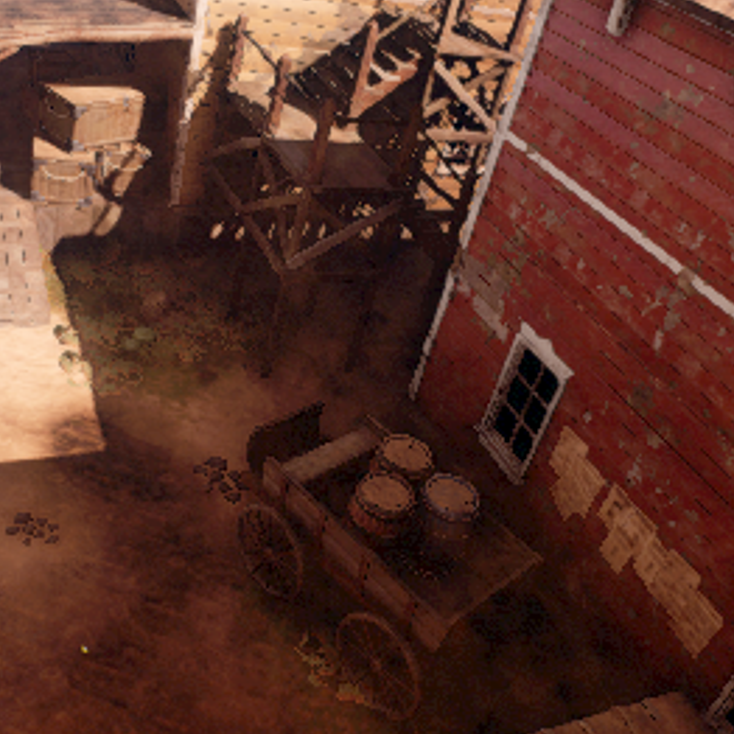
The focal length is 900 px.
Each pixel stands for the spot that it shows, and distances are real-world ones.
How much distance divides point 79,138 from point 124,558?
7430mm

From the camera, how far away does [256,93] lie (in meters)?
14.4

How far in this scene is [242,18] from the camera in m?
13.8

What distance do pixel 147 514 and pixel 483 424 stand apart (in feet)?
14.1

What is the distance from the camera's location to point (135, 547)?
10621mm

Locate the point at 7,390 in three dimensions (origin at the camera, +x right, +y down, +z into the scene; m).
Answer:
(-5.04, 0.31, 12.20)

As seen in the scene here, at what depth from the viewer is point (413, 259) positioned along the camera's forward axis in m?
18.2

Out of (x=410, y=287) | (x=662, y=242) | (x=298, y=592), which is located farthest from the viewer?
(x=410, y=287)

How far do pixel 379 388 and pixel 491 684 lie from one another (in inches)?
210

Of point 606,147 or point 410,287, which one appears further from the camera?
point 410,287

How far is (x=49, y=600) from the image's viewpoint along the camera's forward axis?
9.72 metres

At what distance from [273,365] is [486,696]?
6.09 m

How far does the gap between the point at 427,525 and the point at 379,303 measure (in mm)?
7525

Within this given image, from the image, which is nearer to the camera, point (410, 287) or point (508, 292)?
point (508, 292)

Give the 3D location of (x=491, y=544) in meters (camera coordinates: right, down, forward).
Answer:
(1.34, 1.94, 10.17)

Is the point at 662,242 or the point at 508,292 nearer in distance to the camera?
the point at 662,242

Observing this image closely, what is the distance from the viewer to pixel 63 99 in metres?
14.0

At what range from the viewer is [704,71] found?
7.96 m

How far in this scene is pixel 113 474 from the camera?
11465mm

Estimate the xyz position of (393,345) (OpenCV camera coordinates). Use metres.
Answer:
(0.41, -0.40, 15.56)

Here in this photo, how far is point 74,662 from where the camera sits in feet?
30.3

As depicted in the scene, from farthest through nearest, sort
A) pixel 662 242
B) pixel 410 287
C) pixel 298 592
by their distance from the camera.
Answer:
pixel 410 287 → pixel 298 592 → pixel 662 242

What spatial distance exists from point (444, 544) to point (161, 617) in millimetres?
3221
